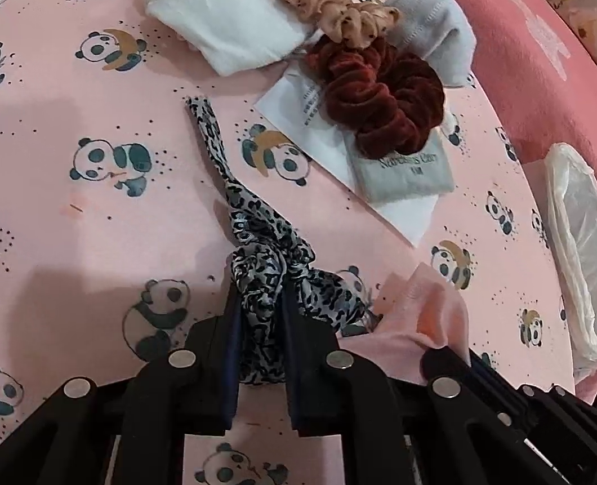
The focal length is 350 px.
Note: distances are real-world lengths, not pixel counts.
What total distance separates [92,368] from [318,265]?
100 mm

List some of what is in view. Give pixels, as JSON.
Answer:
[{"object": "leopard-print hair tie", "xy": [263, 276]}]

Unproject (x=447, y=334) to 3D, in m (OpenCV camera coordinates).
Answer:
(0.064, 0.040, 0.135)

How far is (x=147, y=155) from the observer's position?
0.130 metres

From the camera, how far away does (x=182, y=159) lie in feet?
0.446

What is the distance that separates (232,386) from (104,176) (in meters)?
0.095

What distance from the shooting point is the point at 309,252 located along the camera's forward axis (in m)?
0.125

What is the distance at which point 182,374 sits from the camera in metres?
0.072

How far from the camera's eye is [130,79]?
0.134 m

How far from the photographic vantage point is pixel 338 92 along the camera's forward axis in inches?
5.38

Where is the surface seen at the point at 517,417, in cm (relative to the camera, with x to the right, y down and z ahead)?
(9.0, 7.3, 10.8)

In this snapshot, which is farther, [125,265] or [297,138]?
[297,138]

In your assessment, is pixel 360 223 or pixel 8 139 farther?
pixel 360 223

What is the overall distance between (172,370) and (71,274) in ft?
0.213

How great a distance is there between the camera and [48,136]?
0.366ft

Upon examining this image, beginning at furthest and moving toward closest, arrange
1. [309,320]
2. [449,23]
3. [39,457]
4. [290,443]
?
[449,23] → [290,443] → [309,320] → [39,457]

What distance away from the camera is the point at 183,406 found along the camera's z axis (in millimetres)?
68

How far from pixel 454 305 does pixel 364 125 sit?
0.286 feet
